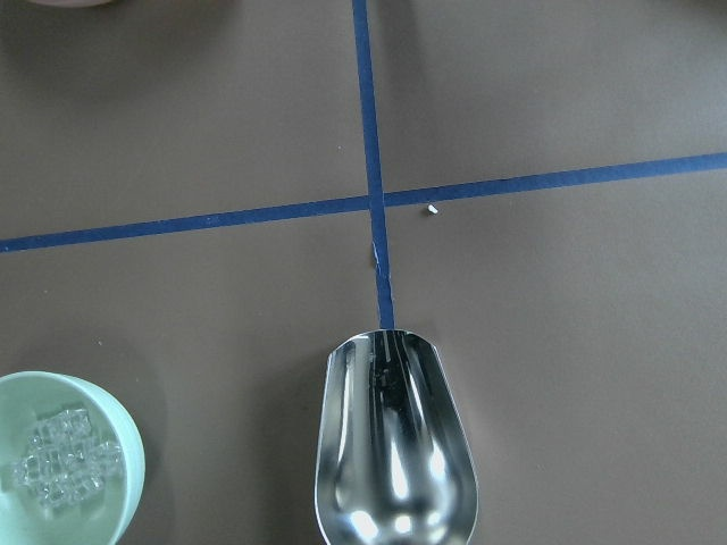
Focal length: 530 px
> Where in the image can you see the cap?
No cap in view, so I can't say.
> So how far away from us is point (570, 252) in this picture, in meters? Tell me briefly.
0.348 m.
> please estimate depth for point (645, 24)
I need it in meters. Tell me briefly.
Roughly 0.351 m.
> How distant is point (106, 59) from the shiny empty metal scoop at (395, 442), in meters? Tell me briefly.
Around 0.356 m, point to point.
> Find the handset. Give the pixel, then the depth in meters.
I can't see the handset here.
